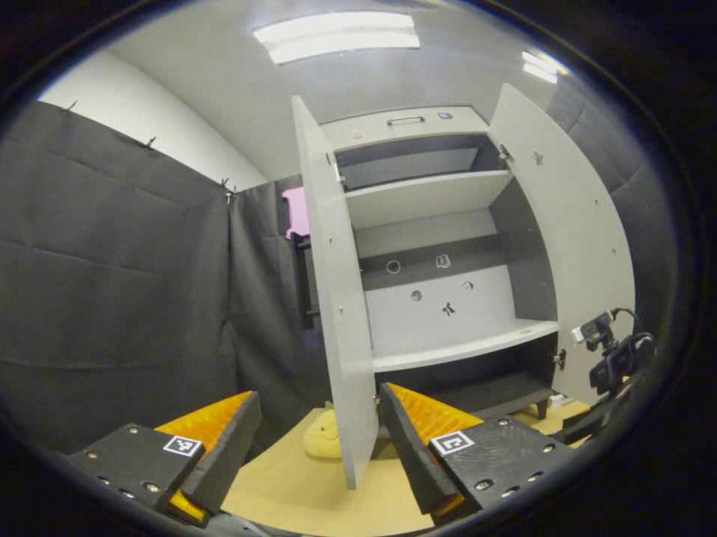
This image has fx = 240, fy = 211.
The depth gap between the point at (484, 413) and the farther point at (116, 245) is 16 cm.
From the viewpoint of this photo, the point at (118, 218) is 61 cm away.
Given the point at (311, 195) and the point at (156, 157), the farther one from the lens is the point at (156, 157).
Measured point to point, the point at (456, 249) and the point at (156, 157) are 163 cm apart.
The range from the camera to the point at (417, 229) is 81 cm.
The point at (456, 249) lies at roughly 77 cm from the camera.
The direct distance between the point at (311, 195) and the point at (484, 413) works out to 67 cm.
